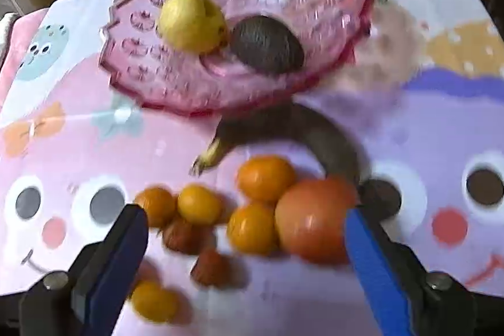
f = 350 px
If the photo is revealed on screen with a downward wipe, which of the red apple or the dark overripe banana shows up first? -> The dark overripe banana
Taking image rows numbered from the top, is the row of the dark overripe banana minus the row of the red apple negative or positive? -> Negative
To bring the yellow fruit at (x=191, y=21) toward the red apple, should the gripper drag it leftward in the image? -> No
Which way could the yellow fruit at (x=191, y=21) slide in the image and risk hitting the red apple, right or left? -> Right
